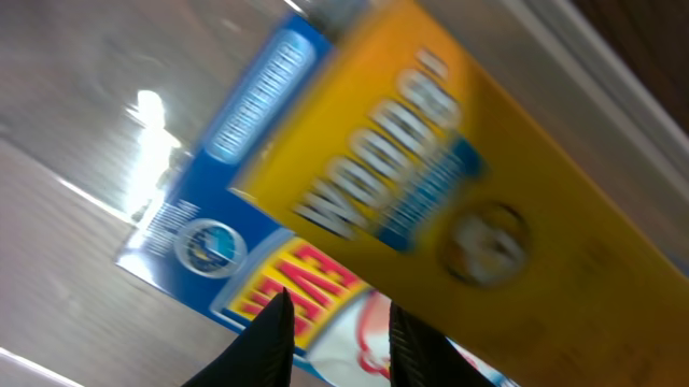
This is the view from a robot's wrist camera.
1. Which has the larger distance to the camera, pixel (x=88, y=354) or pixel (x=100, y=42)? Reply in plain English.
My answer is pixel (x=88, y=354).
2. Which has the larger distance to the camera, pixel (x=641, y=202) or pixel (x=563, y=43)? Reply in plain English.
My answer is pixel (x=641, y=202).
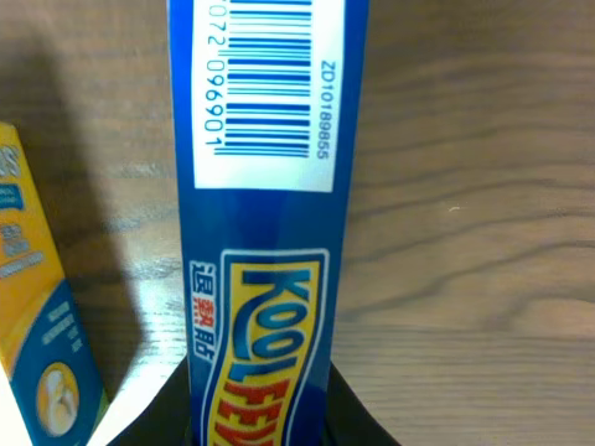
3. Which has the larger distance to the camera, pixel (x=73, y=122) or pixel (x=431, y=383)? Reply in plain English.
My answer is pixel (x=431, y=383).
